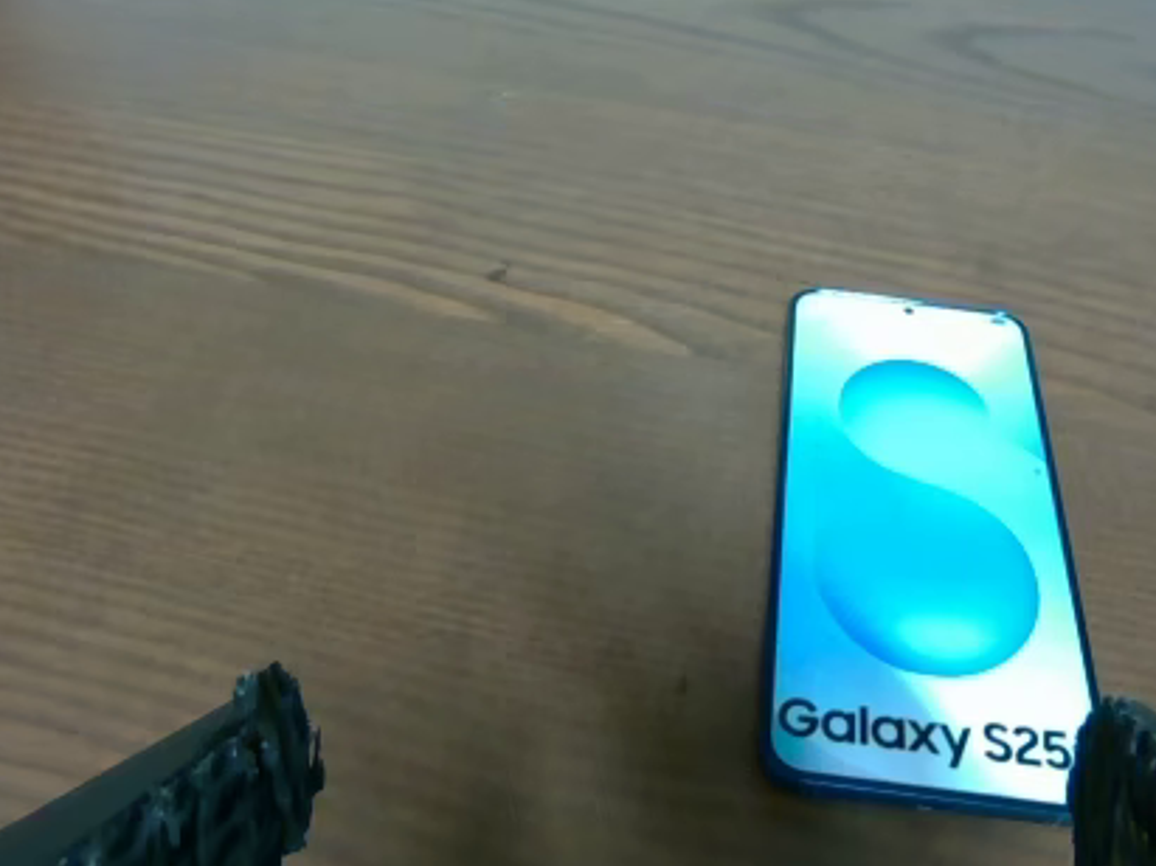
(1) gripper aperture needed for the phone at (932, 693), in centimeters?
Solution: 7.4
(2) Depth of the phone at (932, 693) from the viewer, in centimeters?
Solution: 20.0
